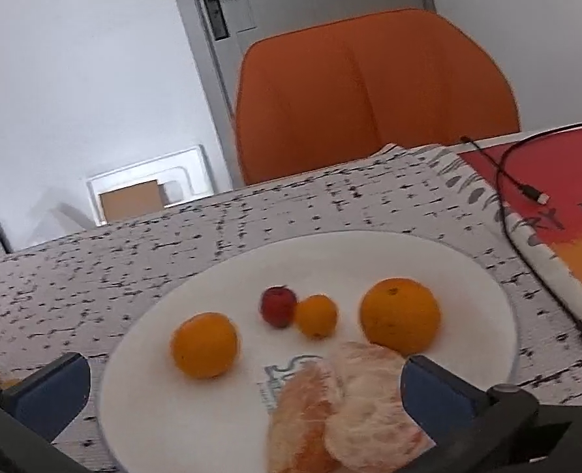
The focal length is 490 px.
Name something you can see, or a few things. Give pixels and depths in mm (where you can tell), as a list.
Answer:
- small orange fruit [316,315]: 270 mm
- white plate [477,281]: 237 mm
- red fruit [278,305]: 290 mm
- peeled orange [367,425]: 176 mm
- black cable [540,280]

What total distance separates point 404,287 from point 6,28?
6.061ft

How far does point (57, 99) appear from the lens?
1.619m

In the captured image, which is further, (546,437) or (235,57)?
(235,57)

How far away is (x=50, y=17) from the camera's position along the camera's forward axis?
4.889ft

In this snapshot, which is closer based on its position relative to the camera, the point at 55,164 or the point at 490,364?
the point at 490,364

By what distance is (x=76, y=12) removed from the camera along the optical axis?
1.495m

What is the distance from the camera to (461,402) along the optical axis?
9.6cm

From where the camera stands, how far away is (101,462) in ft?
0.730

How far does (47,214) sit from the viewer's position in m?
1.749

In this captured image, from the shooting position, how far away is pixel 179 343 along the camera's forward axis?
0.818 ft

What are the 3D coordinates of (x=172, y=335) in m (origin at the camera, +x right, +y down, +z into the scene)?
(-0.069, 0.059, 0.277)

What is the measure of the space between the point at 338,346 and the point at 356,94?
631 mm

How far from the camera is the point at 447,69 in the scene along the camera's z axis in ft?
2.512

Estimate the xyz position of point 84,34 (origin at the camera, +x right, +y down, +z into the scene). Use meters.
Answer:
(-0.727, -0.735, 1.531)

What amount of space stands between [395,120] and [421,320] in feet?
2.057

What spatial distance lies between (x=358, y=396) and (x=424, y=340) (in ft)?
0.179

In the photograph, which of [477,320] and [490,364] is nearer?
[490,364]
